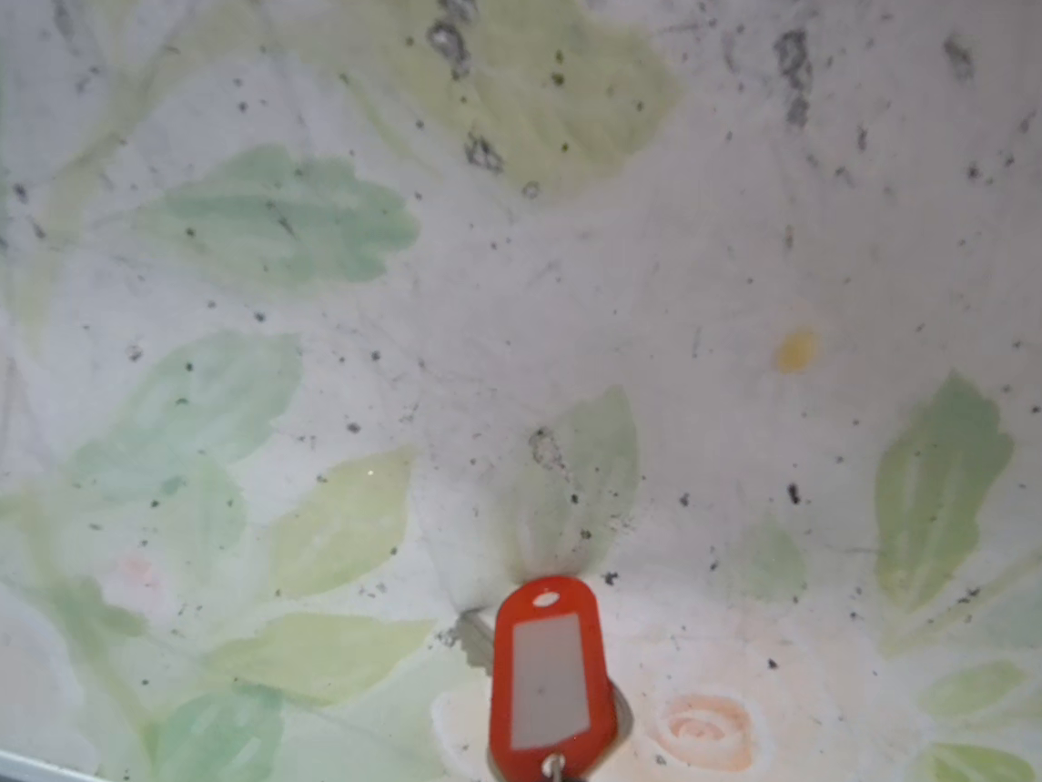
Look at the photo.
### Does the width of the red-tagged key exceed 1 centimetre?
[1] Yes
[2] No
1

